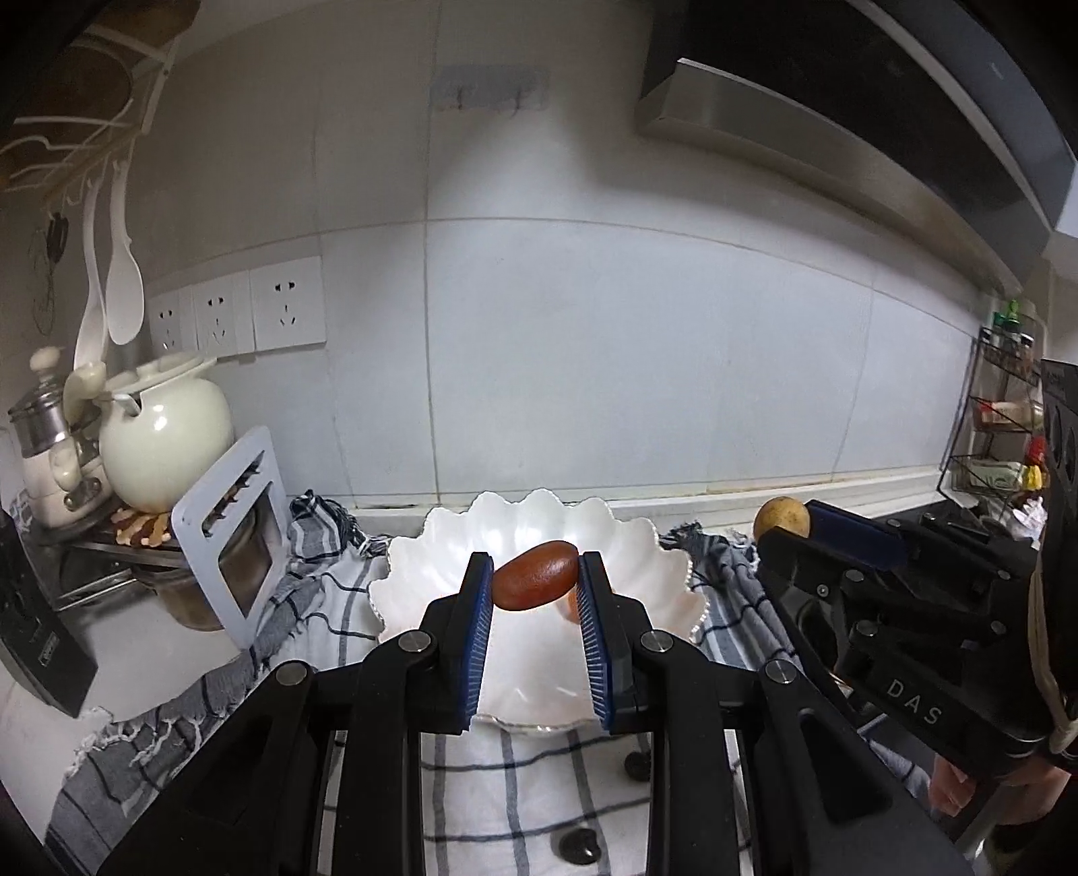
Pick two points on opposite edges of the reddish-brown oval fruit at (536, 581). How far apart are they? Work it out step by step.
Real size ≈ 1.7 cm
Edge pixels: (526, 551), (544, 604)
Size in pixels = sqrt((544 - 526)^2 + (604 - 551)^2) = 56 px
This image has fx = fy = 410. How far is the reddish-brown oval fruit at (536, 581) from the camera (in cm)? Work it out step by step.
Distance from the camera = focal length * real size / size in pixels = 410 * 1.7 / 56 = 12.4 cm
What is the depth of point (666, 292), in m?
0.40
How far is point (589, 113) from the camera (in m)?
0.30
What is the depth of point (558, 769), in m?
0.24
